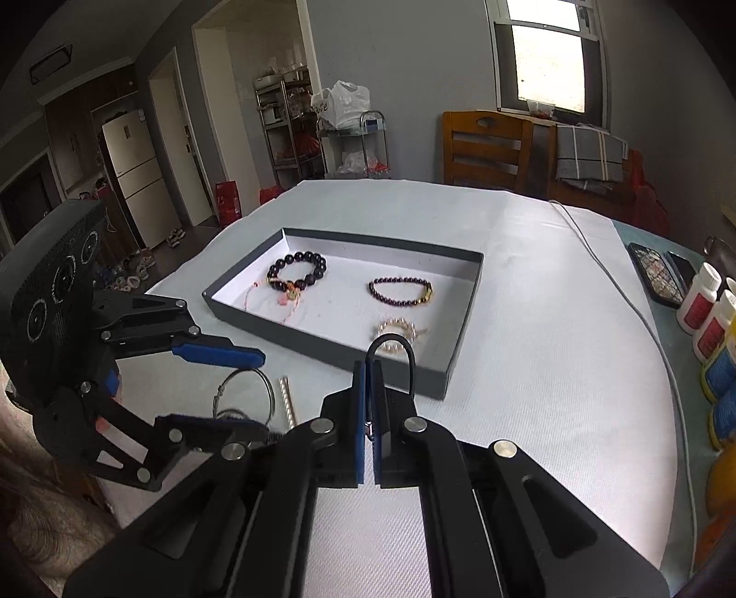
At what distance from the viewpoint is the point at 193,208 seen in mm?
2817

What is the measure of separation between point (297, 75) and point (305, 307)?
266.4cm

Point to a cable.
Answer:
[644,322]

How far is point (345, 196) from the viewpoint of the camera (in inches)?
23.58

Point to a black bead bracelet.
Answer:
[297,272]

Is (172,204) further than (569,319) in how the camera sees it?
Yes

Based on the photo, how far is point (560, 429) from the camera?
172 mm

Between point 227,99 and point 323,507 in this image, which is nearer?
point 323,507

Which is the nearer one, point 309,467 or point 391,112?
point 309,467

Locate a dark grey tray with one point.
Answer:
(456, 341)

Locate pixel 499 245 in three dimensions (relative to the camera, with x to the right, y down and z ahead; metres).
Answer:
(0.199, -0.082, 0.379)

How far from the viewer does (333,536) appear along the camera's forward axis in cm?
14.3

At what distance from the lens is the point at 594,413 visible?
0.17 m

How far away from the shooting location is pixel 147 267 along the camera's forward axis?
91.18 inches

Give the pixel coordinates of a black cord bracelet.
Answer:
[391,347]

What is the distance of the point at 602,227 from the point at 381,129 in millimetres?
1086

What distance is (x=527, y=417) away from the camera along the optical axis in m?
0.19

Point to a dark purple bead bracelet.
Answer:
(400, 290)

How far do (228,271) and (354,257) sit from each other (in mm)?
172

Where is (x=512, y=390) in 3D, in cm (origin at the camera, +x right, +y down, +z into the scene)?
(12.7, 7.6, 21.0)

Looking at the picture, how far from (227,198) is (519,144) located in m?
2.17

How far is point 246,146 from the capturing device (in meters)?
2.12
